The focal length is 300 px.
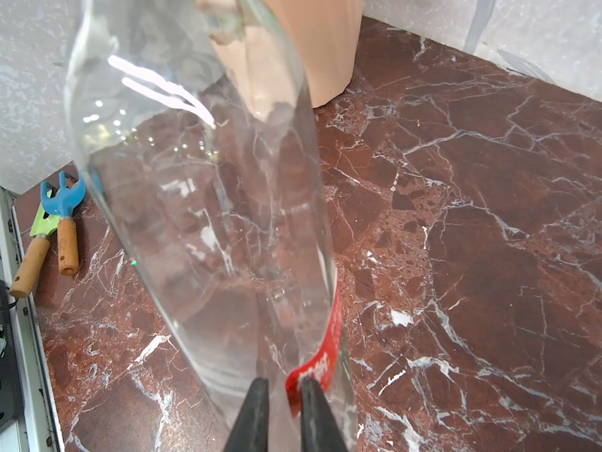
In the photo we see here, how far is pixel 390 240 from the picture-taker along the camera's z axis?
35.1 centimetres

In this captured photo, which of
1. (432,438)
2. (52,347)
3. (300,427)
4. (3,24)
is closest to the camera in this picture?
(300,427)

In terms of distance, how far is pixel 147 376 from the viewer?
1.039 feet

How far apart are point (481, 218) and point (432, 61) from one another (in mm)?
274

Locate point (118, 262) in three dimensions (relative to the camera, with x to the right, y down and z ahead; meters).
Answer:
(-0.250, 0.047, 0.394)

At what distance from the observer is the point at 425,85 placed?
1.518 feet

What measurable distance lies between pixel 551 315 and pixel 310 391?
30.8 cm

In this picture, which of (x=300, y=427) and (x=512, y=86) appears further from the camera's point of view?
(x=512, y=86)

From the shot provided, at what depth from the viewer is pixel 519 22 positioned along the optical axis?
16.86 inches

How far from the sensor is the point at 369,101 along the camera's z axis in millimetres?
467

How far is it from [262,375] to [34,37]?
0.60 meters

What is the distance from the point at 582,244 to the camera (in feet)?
1.04

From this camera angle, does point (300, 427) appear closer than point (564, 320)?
Yes

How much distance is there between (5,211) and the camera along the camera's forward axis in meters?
0.48

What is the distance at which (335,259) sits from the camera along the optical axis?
0.35m

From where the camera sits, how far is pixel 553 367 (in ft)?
0.89

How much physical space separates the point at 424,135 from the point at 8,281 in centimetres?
61.7

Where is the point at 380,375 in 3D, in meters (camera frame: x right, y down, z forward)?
(0.073, 0.130, 0.287)

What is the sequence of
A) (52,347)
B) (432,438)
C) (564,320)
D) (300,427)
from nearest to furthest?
(300,427) < (432,438) < (564,320) < (52,347)

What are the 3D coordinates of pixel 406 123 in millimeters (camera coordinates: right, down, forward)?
(149, -136, 433)

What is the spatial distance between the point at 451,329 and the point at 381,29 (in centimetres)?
50.1

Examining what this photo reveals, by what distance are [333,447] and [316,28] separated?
401 millimetres

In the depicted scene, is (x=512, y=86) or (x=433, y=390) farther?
(x=512, y=86)
